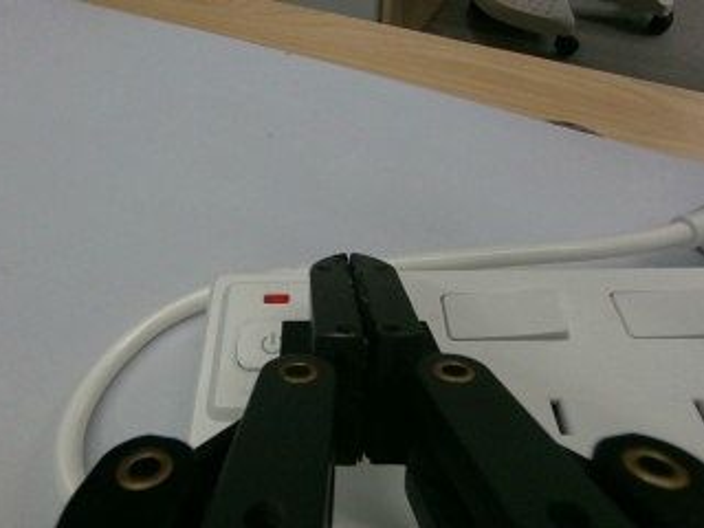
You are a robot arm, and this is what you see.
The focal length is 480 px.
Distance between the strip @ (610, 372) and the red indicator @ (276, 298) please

approximately 8.1 cm

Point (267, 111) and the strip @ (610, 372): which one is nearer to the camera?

the strip @ (610, 372)

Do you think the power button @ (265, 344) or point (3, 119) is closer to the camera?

the power button @ (265, 344)

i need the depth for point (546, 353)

approximately 11.9 cm

